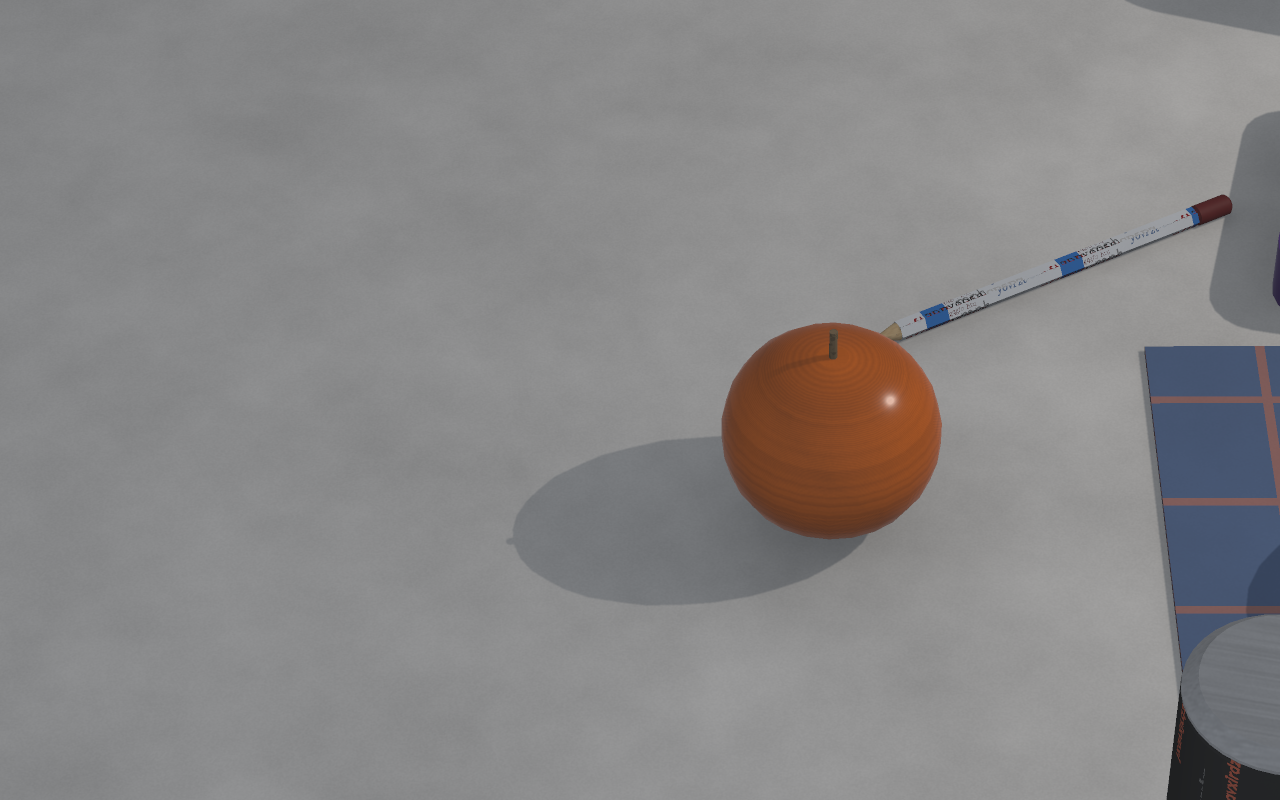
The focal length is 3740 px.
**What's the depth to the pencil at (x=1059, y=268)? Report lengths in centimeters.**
About 122.8 centimeters.

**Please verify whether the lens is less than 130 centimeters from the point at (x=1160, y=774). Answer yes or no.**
Yes.

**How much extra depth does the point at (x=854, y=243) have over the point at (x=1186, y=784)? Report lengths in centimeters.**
About 31.3 centimeters.

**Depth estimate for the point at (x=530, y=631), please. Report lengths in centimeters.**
About 112.3 centimeters.

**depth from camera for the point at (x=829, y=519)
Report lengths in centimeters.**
About 111.8 centimeters.

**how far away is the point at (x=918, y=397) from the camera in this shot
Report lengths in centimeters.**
About 112.0 centimeters.

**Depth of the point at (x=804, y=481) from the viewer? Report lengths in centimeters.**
About 111.1 centimeters.

